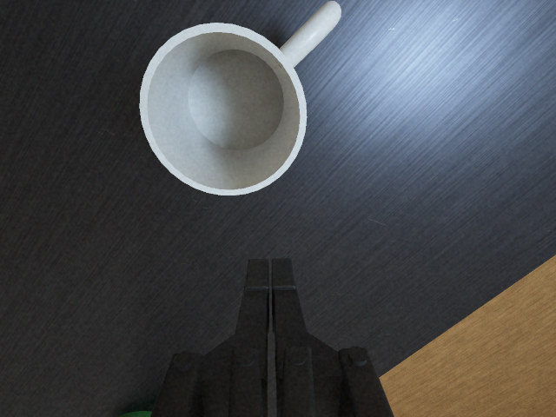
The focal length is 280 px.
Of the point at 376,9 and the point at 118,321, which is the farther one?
the point at 118,321

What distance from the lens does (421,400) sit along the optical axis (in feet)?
5.131

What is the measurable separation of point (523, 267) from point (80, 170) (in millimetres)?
406

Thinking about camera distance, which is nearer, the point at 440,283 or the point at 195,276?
the point at 195,276

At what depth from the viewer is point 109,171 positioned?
0.210m

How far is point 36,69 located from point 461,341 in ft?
5.769

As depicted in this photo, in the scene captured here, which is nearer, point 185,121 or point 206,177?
point 206,177

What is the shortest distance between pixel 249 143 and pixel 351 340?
24.0cm

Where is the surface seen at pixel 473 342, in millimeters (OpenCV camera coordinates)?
(960, 661, 1386)

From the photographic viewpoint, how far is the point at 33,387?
30.4cm

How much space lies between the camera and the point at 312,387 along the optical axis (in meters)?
0.062

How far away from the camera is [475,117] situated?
21.3cm

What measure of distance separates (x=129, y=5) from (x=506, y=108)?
0.268 meters

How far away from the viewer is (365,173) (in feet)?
0.739

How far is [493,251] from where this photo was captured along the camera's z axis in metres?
0.269

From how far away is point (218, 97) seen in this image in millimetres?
190

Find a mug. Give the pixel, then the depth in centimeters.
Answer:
(229,103), 19.2 centimeters

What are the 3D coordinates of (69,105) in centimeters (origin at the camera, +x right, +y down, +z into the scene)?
(-14.0, -6.9, 18.9)
